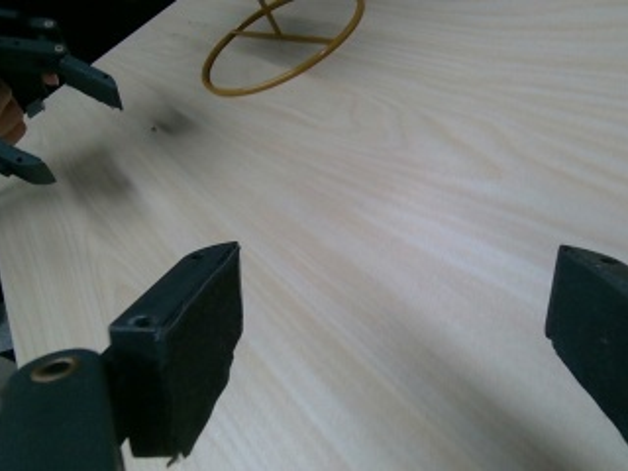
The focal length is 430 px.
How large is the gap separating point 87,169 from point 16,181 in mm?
112

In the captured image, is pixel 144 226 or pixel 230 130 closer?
pixel 144 226

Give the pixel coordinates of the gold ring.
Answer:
(232, 87)

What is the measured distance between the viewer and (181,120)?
37.0 centimetres

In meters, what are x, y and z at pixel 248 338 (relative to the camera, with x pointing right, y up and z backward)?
(-0.030, -0.047, -0.199)

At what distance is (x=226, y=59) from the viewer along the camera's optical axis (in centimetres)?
40.9

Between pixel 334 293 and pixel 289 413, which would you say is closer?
pixel 289 413

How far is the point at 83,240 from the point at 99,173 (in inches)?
3.21

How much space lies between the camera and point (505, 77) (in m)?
0.23

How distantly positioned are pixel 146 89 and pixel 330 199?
0.32 meters

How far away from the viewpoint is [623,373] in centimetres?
6.9

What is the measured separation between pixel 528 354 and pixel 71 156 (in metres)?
0.43

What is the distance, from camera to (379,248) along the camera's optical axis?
195 mm

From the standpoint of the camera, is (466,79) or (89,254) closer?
(466,79)

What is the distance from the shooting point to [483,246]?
0.563ft

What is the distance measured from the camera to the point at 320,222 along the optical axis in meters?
0.22

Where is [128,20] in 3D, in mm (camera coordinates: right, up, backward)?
(-471, 551, -1132)

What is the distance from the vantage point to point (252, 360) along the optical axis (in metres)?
0.19
